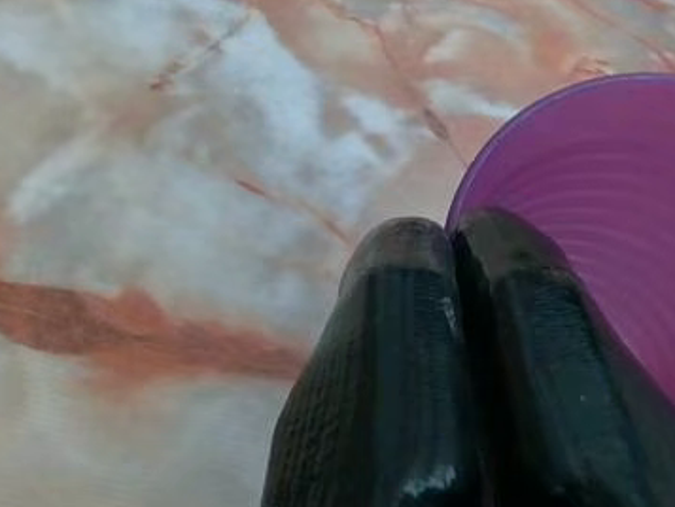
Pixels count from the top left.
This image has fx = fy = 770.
Between the spot at (216, 224) and the spot at (159, 428), the object deeper in the scene is the spot at (216, 224).
Straight-line distance, the spot at (46, 63) to the spot at (216, 224): 3 inches.
Of the two, the spot at (244, 468) and the spot at (46, 63), the farther is the spot at (46, 63).
